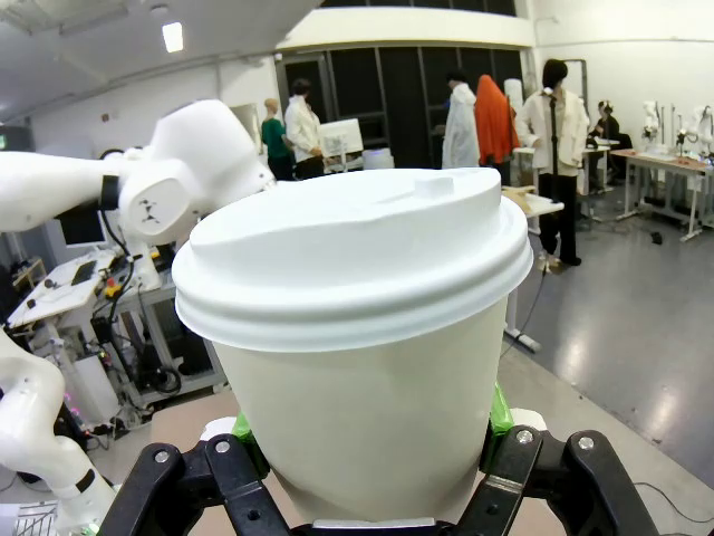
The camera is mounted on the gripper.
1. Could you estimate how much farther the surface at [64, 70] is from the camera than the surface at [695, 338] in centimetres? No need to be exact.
125
